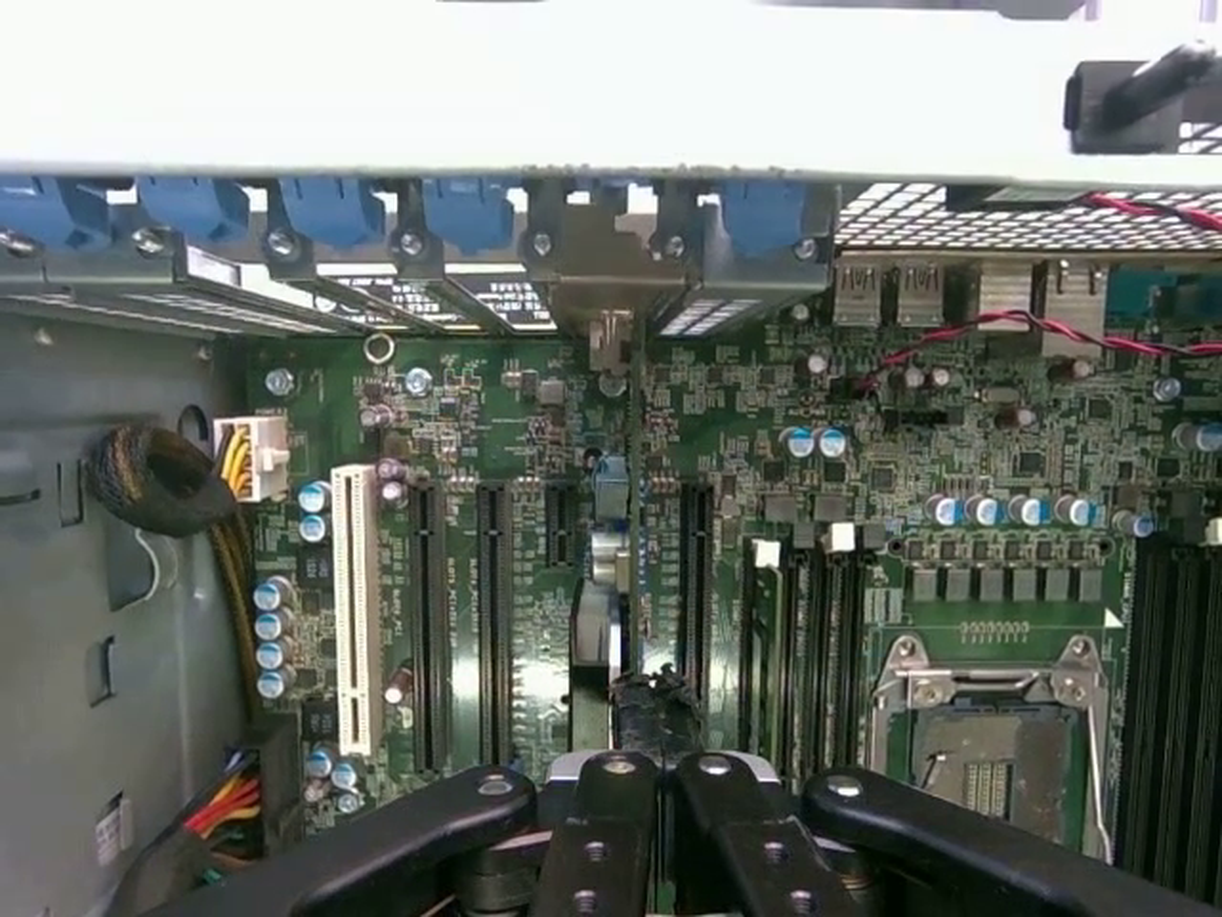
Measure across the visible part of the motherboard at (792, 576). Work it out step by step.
Actual span: about 27.5 cm
Opposite edges: (256, 557), (1139, 589)
Apparent span = sqrt((1139 - 256)^2 + (589 - 557)^2) = 884 px
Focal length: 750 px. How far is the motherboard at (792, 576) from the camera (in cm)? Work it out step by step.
Distance from the camera = focal length * actual span / apparent span = 750 * 27.5 / 884 = 23.3 cm
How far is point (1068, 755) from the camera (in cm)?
23.8
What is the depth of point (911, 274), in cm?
20.8
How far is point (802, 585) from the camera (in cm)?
23.0
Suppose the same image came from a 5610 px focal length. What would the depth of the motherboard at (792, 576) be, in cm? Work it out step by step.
Distance from the camera = focal length * actual span / apparent span = 5610 * 27.5 / 884 = 174.5 cm
